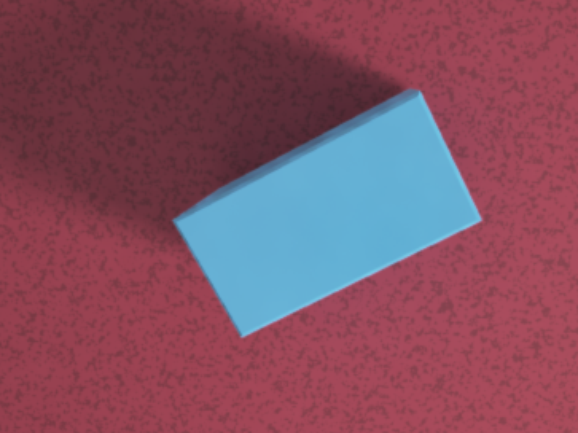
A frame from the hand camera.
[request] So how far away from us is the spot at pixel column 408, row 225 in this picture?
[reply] approximately 244 mm
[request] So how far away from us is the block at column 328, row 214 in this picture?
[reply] approximately 247 mm
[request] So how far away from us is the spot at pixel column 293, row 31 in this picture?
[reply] approximately 315 mm
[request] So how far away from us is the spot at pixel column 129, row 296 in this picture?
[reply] approximately 348 mm
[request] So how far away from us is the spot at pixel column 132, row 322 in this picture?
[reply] approximately 351 mm
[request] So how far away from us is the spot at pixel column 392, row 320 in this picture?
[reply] approximately 334 mm
